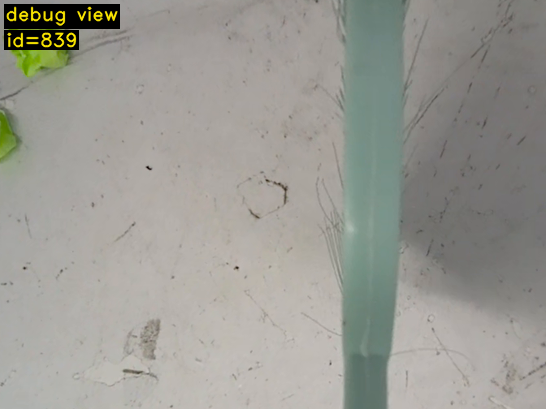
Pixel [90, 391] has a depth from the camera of 10.9 inches.
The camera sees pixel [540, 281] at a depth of 8.6 inches.
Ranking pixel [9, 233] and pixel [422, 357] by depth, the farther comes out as pixel [9, 233].
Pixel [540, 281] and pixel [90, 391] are 8.6 inches apart.
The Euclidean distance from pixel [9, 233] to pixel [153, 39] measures 4.7 inches.
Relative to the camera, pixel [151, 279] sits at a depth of 10.9 inches.
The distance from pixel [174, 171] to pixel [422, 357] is 5.7 inches.
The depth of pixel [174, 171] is 11.1 inches.
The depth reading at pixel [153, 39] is 11.8 inches.
